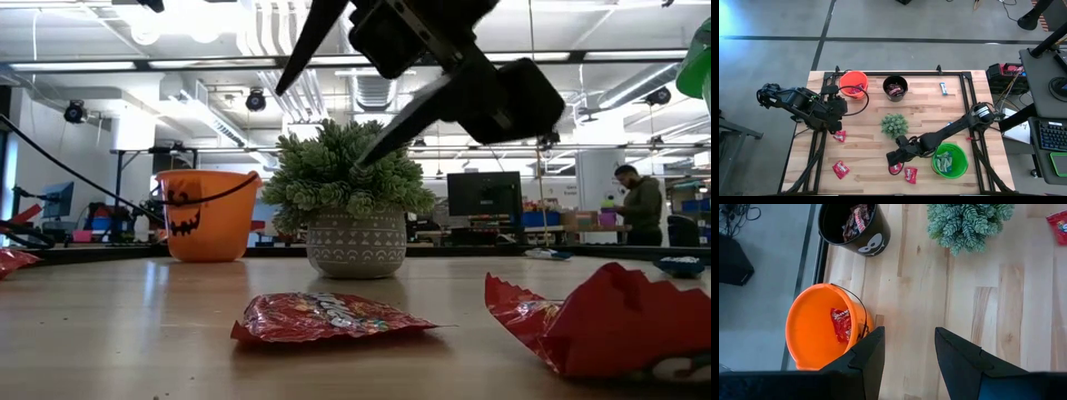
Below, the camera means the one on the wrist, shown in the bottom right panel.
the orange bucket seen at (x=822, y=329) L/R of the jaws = left
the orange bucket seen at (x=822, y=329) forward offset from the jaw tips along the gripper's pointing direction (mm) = 271
